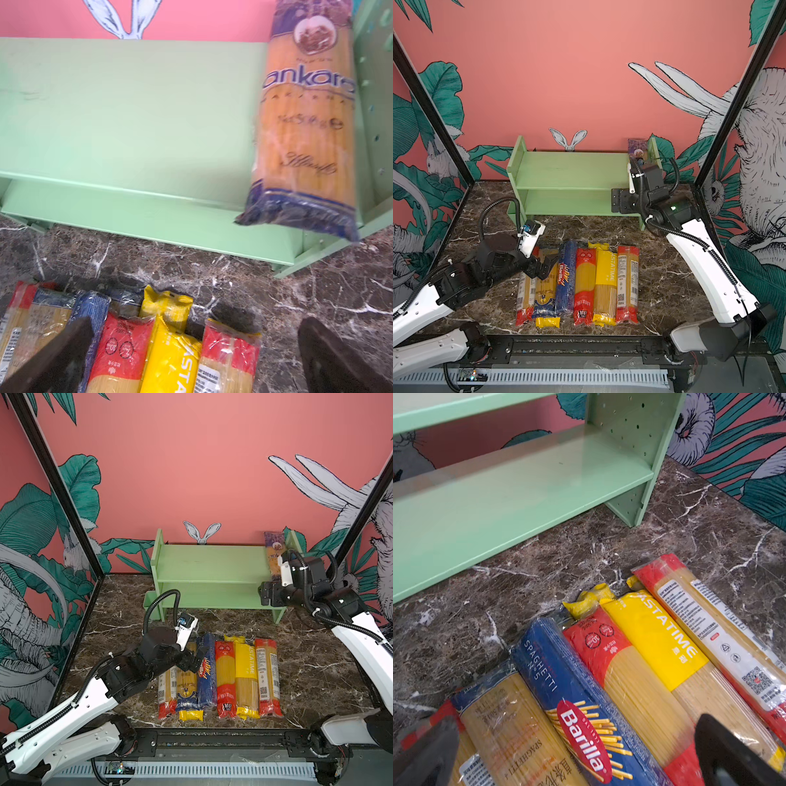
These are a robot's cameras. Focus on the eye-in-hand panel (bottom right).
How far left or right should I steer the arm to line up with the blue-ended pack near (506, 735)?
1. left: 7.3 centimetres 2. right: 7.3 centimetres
1

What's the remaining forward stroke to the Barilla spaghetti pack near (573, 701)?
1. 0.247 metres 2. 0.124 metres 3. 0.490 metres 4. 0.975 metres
2

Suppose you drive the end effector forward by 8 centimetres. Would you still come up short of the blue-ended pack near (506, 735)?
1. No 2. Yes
2

